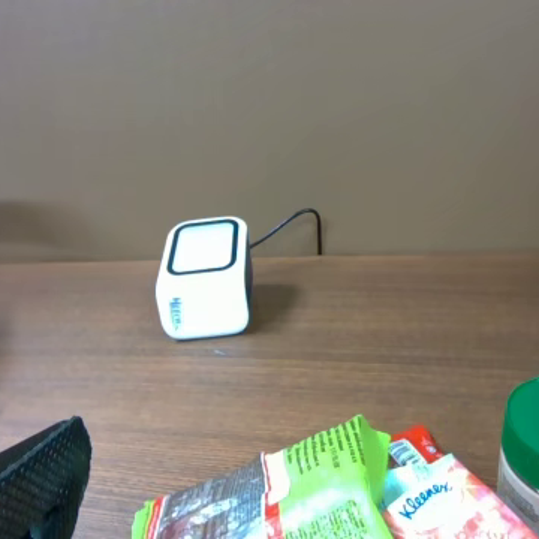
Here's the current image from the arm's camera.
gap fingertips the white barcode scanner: 15.5 inches
